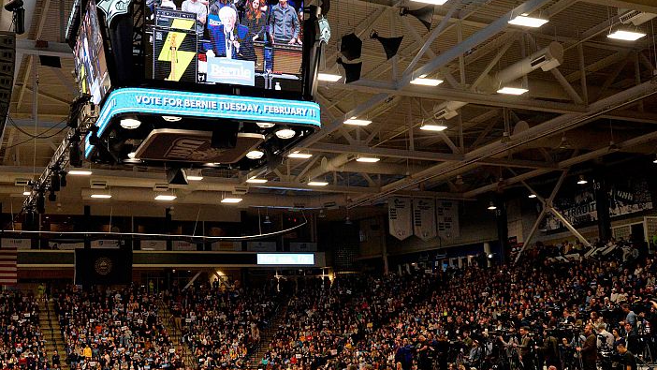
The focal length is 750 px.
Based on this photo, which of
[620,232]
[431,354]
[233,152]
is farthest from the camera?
[620,232]

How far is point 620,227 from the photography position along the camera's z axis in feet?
95.0

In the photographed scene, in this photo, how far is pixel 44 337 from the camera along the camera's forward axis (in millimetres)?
33829

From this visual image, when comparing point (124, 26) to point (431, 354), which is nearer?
point (124, 26)

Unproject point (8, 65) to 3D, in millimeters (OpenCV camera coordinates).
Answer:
(-3565, -1337, 8278)

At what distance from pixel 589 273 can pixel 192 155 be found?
2025cm

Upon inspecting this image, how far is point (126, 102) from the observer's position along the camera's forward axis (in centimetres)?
713

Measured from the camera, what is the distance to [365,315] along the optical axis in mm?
34862

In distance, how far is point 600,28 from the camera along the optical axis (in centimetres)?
1624

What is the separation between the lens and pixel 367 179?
1130 inches

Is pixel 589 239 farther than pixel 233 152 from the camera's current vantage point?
Yes

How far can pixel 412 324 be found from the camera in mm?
29462

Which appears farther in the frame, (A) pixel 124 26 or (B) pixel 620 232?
(B) pixel 620 232

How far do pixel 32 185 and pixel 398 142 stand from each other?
1271 centimetres

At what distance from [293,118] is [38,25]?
27.5 ft

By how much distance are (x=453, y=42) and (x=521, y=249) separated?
58.9ft

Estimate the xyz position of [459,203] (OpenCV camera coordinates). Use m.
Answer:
(6.44, 0.92, 37.08)

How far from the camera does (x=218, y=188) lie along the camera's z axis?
89.6 feet

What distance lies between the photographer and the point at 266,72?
786 centimetres

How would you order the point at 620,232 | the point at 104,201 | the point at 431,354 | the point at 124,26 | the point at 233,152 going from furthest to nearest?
the point at 104,201 > the point at 620,232 > the point at 431,354 > the point at 233,152 > the point at 124,26

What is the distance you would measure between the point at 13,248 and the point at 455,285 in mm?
19328

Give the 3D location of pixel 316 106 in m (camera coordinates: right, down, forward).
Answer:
(-0.13, -0.85, 8.17)

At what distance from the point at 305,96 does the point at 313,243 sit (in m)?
33.6
